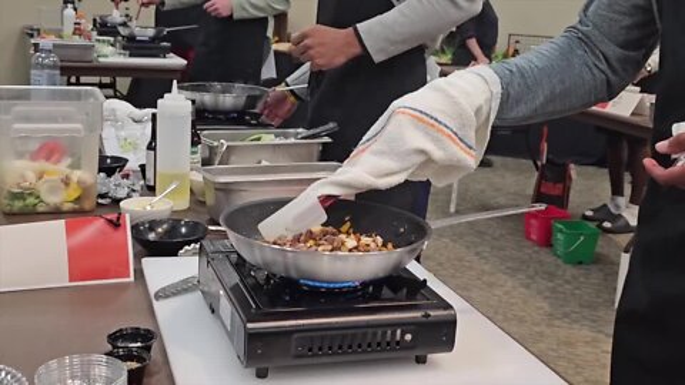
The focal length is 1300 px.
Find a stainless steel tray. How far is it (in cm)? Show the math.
Pixel: (259, 183)
Edges: (206, 191), (338, 167)
Size in pixels = √((338 − 206)² + (191 − 167)²) = 134 px
Actual size ≈ 24.7 cm
Distance from the camera = focal length × actual size / size in pixels = 1300 × 24.7 / 134 = 239.6 cm
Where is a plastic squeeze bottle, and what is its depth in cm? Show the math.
Pixel: (173, 147)
Edges: (174, 81), (174, 210)
Size in pixels = 210 − 81 = 129 px
Actual size ≈ 24.2 cm
Distance from the camera = focal length × actual size / size in pixels = 1300 × 24.2 / 129 = 243.9 cm
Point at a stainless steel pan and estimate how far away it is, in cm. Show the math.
Pixel: (340, 261)
Edges: (234, 244), (543, 207)
Size in pixels = √((543 − 234)² + (244 − 207)²) = 311 px
Actual size ≈ 44.3 cm
Distance from the camera = focal length × actual size / size in pixels = 1300 × 44.3 / 311 = 185.2 cm
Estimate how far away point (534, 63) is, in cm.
199.6
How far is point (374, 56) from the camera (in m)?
2.862
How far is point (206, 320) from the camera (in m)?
1.937
